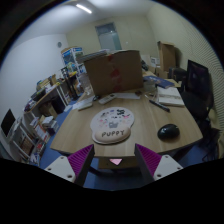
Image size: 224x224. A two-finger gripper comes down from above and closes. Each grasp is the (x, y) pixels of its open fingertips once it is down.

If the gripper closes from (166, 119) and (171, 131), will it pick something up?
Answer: No

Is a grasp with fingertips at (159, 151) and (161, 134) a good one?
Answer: No

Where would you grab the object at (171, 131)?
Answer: [[161, 126], [164, 140]]

